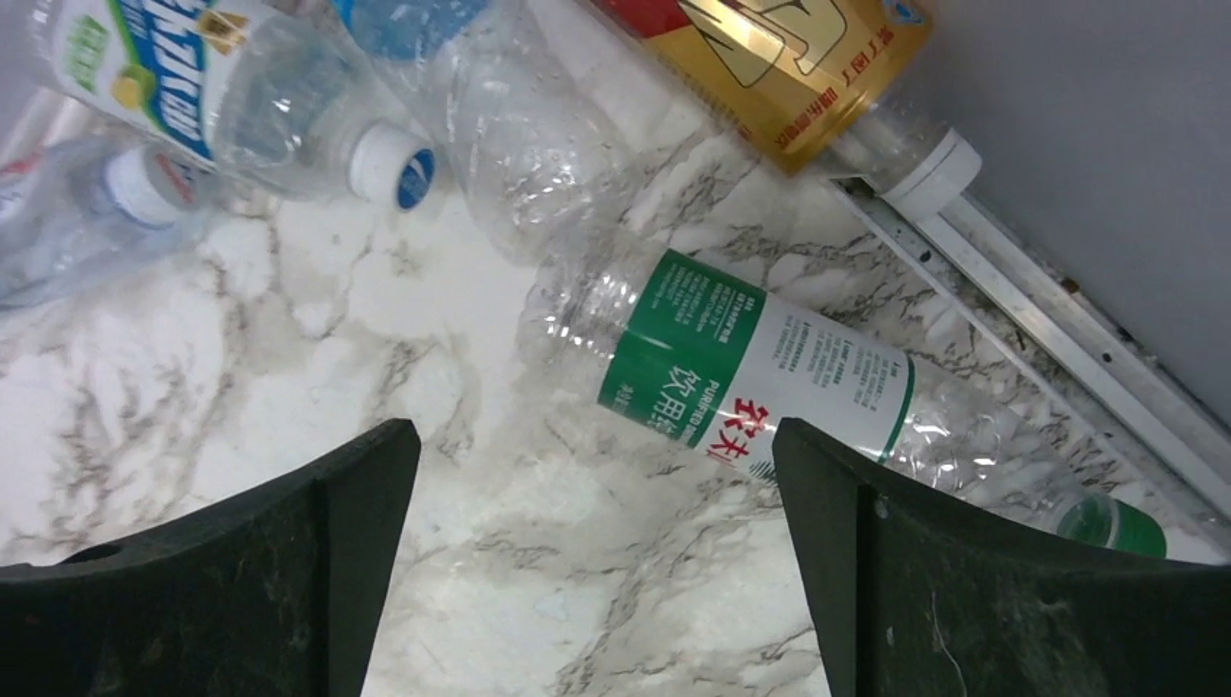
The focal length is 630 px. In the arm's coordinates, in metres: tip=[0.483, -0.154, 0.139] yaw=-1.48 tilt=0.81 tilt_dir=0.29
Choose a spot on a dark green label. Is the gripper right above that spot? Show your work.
Dark green label: at (681, 347)
Spot straight below the gripper: (632, 394)
Offset right in the image ≈ 0.016 m
Offset up in the image ≈ 0.016 m
Image right, in the arm's axes = (cos(yaw), sin(yaw)) = (cos(-1.48), sin(-1.48)) = (0.091, -0.996)
Image up, in the arm's axes = (-sin(yaw), cos(yaw)) = (0.996, 0.091)
Move = offset right * image right + offset up * image up = 0.016 * (0.091, -0.996) + 0.016 * (0.996, 0.091) = (0.017, -0.014) m
Target = tip + move = (0.483, -0.154) + (0.017, -0.014) = (0.500, -0.168) m
Length of the move = sqrt(0.017^2 + (-0.014)^2) = 0.022 m
Lined up (within 0.02 m)? 0.022 >= 0.02, so no
